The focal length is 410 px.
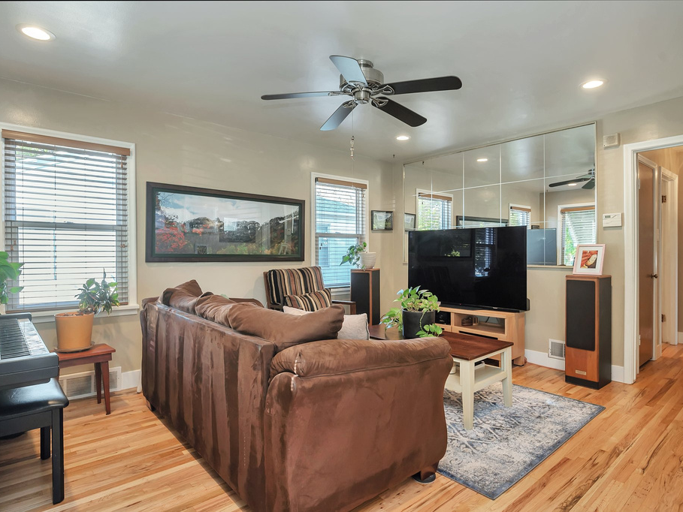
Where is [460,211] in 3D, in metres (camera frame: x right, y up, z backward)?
(1.43, 0.53, -4.79)

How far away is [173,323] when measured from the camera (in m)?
2.44

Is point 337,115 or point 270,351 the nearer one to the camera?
point 270,351

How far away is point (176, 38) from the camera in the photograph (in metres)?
2.37

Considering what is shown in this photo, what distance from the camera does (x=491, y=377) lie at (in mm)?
2823

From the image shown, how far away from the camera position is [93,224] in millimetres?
3435

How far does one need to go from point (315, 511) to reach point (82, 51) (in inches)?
113

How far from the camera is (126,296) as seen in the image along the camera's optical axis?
358cm

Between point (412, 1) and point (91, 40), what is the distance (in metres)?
1.87

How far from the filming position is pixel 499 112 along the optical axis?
3.58 meters

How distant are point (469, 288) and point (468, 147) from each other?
65.3 inches

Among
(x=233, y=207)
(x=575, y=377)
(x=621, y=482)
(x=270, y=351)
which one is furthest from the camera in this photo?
(x=233, y=207)

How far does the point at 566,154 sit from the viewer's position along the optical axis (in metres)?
3.87

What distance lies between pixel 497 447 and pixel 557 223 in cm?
244

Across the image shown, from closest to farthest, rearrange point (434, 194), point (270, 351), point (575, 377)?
point (270, 351) < point (575, 377) < point (434, 194)

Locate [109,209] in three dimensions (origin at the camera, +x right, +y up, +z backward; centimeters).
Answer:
(-195, 39, -351)

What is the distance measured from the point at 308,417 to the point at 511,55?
2458mm

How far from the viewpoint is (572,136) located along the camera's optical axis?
12.6ft

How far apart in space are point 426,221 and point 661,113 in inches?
103

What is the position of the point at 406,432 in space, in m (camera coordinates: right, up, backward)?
(0.29, -0.79, -1.82)

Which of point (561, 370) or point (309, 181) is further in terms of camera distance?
point (309, 181)

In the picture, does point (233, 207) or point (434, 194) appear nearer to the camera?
point (233, 207)

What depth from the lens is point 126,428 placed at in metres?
2.77
